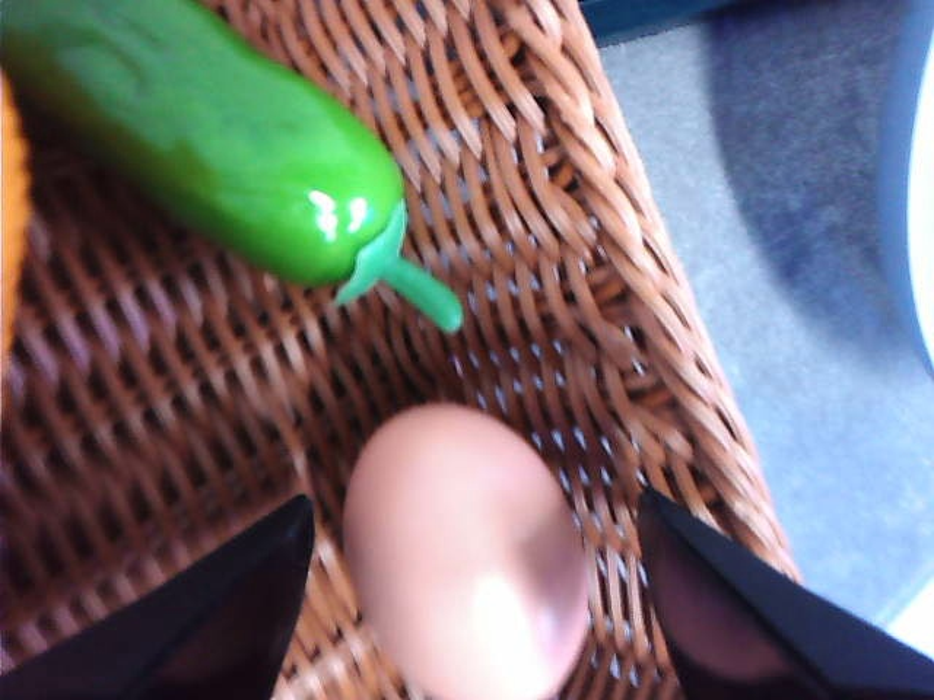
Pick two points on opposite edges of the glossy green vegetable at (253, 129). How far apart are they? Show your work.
Physical span ≈ 3.0 cm
Edges: (187, 223), (294, 73)
Span in the image = √((294 - 187)² + (223 - 73)²) = 184 px
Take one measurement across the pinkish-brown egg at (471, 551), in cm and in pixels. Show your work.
Physical span ≈ 4.5 cm
Edges: (346, 551), (585, 551)
Span in the image = 585 - 346 = 239 px
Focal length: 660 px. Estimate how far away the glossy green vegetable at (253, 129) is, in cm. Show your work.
Distance from the camera = focal length · physical span / span in the image = 660 · 3.0 / 184 = 10.8 cm
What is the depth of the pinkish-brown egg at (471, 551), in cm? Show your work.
Distance from the camera = focal length · physical span / span in the image = 660 · 4.5 / 239 = 12.4 cm
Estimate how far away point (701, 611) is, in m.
0.097
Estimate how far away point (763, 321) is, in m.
0.216
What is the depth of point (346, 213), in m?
0.108
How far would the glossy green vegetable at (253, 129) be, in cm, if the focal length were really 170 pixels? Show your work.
Distance from the camera = focal length · physical span / span in the image = 170 · 3.0 / 184 = 2.8 cm
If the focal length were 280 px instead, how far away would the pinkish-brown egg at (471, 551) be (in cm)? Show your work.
Distance from the camera = focal length · physical span / span in the image = 280 · 4.5 / 239 = 5.3 cm
